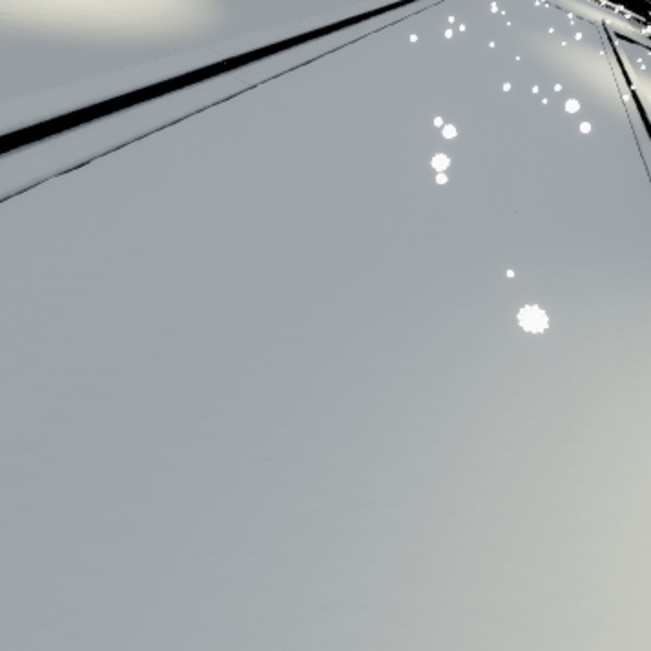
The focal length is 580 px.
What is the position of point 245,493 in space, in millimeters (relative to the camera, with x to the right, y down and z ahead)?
(-424, 927, 3483)

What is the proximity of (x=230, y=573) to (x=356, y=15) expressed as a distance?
1194 cm

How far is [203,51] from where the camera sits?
7.60 metres

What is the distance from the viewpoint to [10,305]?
4053 mm

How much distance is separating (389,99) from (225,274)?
5928 mm

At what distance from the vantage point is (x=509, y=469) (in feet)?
13.5

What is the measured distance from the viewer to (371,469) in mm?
3816

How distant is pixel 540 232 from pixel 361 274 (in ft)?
10.4

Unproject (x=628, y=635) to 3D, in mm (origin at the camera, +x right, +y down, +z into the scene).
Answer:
(1810, 1835, 3422)

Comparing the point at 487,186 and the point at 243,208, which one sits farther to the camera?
the point at 487,186

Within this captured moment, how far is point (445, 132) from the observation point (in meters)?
5.97

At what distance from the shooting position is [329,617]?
10.2 feet

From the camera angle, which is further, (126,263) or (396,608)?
(126,263)

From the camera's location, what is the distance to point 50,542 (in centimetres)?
307

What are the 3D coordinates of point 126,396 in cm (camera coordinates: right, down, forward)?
(-116, 41, 378)

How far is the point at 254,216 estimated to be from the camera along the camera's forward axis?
18.4ft

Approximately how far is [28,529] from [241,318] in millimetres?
1920

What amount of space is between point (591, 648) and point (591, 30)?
106 feet

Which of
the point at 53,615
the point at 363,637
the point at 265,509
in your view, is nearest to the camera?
the point at 53,615

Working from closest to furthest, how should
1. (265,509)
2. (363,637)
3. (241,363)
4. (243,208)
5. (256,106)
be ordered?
(363,637)
(265,509)
(241,363)
(243,208)
(256,106)

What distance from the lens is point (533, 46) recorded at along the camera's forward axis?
58.9 feet

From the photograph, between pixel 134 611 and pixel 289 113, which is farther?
pixel 289 113

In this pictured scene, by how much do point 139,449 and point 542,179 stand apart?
24.5 ft
